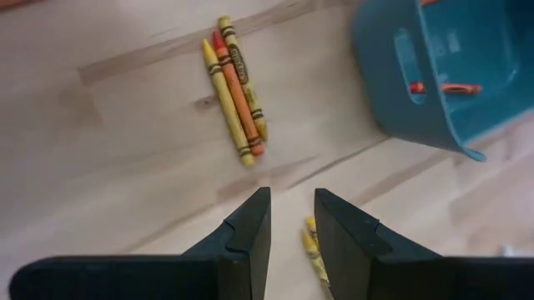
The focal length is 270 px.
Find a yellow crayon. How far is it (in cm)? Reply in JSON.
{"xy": [212, 62], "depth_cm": 18.4}
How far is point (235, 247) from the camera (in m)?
0.06
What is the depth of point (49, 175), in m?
0.17
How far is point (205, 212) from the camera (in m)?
0.20
